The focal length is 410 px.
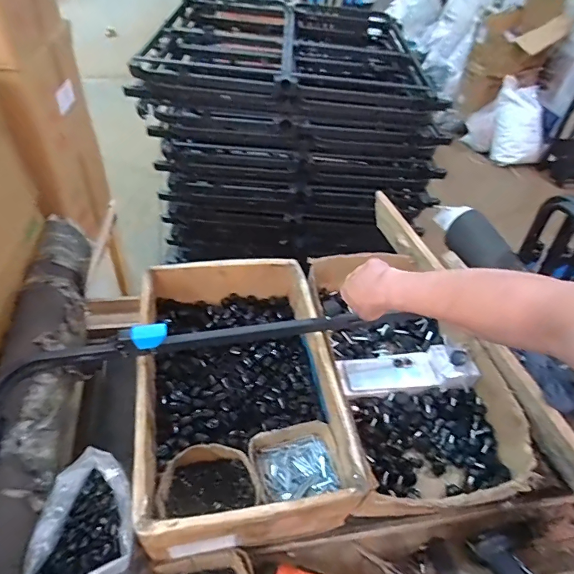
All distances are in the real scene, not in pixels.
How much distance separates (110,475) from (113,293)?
89.1 centimetres

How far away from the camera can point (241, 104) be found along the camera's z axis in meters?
1.427

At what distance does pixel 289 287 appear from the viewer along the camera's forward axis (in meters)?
1.029

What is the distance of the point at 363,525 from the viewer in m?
0.773

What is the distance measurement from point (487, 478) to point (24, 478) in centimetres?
78.8

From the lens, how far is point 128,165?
7.283 feet

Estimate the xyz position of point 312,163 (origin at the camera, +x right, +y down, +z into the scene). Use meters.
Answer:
(0.094, -0.464, 1.558)

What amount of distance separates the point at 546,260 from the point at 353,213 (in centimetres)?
74.7

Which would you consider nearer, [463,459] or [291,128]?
[463,459]

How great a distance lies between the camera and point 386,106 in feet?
4.704

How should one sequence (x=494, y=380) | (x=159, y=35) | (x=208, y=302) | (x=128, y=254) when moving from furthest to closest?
(x=128, y=254) > (x=159, y=35) > (x=208, y=302) > (x=494, y=380)

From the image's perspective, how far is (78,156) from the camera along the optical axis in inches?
40.93

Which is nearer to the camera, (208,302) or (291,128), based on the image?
(208,302)

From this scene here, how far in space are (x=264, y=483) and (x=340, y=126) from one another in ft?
3.977

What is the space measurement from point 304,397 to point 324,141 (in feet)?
3.325

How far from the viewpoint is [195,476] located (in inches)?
29.30

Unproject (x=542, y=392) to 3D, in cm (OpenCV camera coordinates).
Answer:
(47.2, 19.5, 77.1)

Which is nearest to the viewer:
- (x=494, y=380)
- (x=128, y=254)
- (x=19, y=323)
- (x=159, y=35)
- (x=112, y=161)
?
(x=19, y=323)

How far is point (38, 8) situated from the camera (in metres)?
0.855

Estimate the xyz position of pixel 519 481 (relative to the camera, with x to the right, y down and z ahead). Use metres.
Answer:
(0.385, 0.322, 0.689)

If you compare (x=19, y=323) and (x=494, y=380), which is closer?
(x=19, y=323)

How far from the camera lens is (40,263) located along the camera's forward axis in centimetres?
85.7

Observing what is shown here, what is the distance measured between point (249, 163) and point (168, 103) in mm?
346
